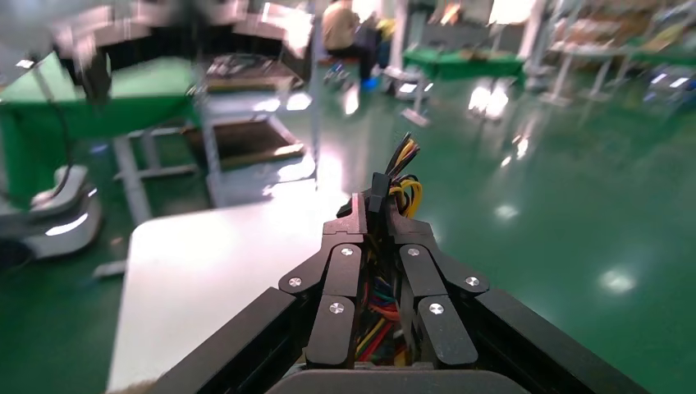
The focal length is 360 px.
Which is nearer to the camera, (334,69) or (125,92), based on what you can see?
(125,92)

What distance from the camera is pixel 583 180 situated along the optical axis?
276.3 cm

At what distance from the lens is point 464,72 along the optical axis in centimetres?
357.2

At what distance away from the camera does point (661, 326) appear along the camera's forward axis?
1.580 m

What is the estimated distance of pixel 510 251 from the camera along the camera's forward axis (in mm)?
2011

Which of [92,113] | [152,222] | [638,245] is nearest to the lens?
[152,222]

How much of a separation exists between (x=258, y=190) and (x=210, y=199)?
0.643m

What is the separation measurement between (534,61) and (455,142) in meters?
3.057

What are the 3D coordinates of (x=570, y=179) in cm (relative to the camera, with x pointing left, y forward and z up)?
(-172.0, 277.9, 17.0)

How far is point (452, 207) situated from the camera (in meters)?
2.406

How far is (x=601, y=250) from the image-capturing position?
203.5 centimetres

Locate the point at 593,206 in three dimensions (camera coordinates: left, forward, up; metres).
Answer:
(-1.669, 2.438, -0.037)

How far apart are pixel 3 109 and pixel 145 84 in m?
0.418

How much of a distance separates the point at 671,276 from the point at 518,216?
31.76 inches

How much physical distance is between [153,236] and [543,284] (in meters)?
1.757

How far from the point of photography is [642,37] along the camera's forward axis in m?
5.304

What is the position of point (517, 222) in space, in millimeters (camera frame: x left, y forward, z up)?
(-1055, 2258, -138)

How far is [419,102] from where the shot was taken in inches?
159.01

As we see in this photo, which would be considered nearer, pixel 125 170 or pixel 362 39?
pixel 125 170

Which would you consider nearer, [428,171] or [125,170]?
[125,170]

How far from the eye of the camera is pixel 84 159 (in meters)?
2.637

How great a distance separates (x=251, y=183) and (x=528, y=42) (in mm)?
5120

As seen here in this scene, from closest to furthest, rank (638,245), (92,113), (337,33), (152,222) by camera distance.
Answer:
(152,222)
(92,113)
(638,245)
(337,33)
